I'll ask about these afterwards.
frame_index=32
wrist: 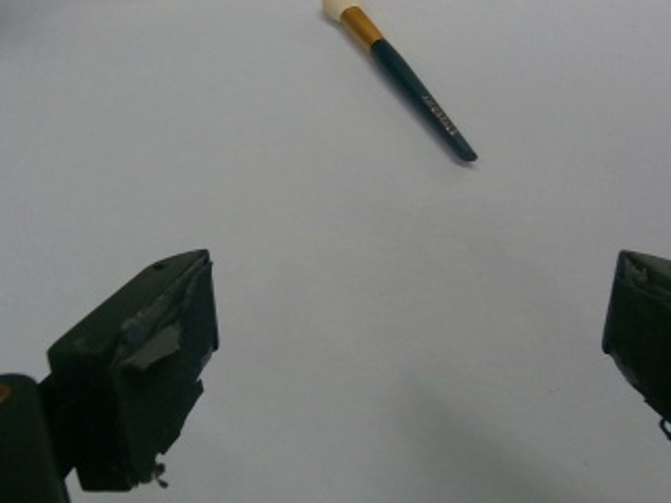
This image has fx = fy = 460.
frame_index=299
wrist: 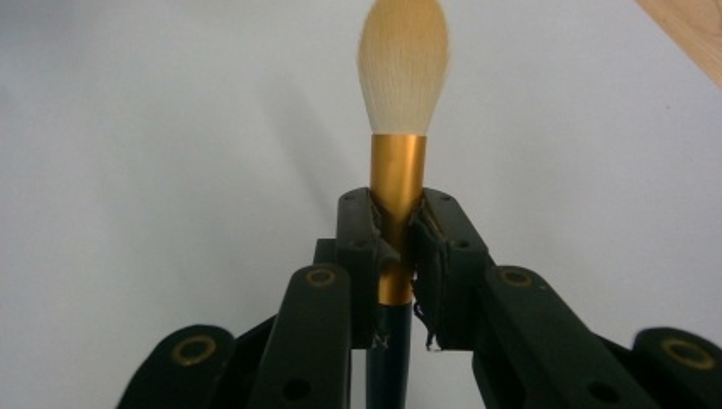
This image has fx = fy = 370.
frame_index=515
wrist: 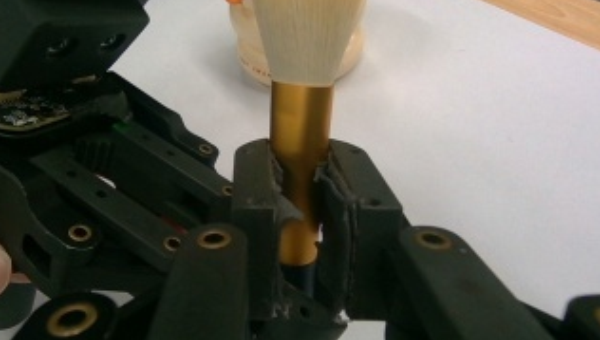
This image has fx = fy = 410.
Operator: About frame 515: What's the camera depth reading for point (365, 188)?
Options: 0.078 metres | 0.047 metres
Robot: 0.078 metres
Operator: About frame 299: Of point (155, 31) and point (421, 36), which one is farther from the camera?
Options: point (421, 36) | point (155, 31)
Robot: point (155, 31)
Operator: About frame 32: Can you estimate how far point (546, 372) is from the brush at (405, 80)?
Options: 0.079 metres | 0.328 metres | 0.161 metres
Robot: 0.161 metres
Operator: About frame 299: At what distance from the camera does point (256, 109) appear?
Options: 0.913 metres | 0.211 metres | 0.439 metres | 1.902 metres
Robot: 0.211 metres
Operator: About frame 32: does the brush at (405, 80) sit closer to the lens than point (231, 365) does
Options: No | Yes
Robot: No
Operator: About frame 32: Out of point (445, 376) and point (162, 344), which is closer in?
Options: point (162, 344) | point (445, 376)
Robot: point (162, 344)
